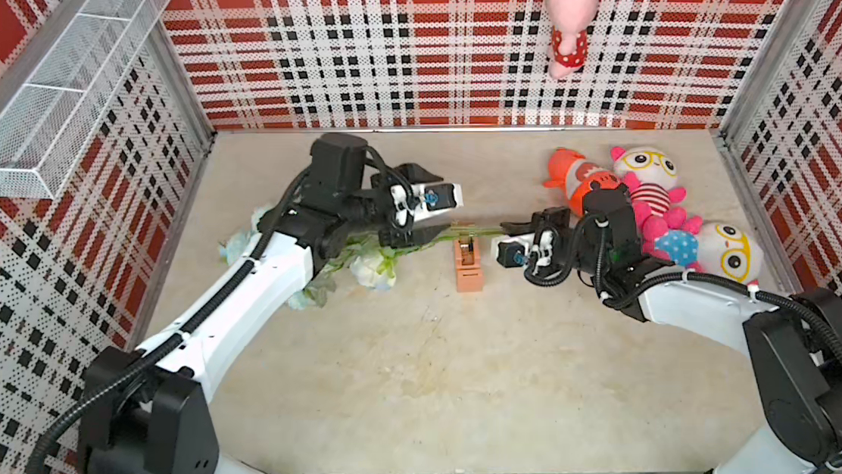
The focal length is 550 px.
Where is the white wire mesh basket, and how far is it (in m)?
(118, 19), 0.796 m
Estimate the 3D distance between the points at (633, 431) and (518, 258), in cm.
34.7
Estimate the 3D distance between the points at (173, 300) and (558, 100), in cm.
87.7
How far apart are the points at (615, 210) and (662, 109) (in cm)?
62.7
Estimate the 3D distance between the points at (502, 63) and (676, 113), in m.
0.419
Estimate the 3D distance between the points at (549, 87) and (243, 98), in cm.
67.1
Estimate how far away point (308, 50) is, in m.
1.123
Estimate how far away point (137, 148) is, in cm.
102.0
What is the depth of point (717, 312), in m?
0.559
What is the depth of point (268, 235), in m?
0.564
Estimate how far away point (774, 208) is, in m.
1.132
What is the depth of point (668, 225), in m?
0.999
